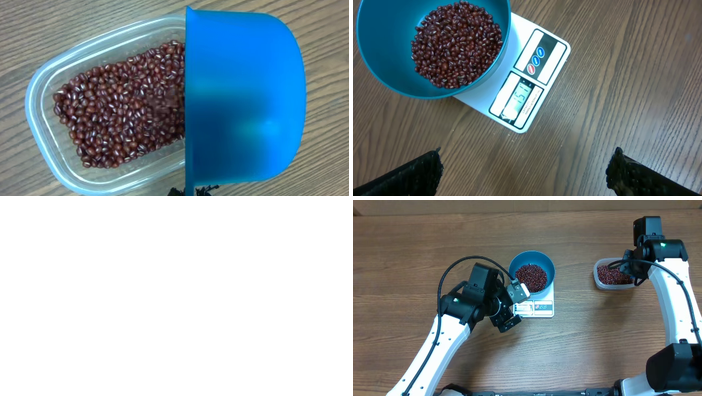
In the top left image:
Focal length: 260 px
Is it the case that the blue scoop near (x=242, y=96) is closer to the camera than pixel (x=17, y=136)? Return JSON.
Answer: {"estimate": true}
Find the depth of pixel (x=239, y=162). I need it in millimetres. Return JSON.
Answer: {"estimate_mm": 92}
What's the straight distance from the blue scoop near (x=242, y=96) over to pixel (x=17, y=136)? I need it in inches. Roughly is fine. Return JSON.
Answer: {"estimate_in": 10}
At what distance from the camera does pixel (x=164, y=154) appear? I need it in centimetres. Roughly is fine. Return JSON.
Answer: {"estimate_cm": 24}
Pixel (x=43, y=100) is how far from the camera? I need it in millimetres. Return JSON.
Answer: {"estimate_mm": 208}
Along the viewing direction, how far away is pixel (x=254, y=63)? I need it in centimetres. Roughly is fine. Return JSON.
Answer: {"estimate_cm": 9}
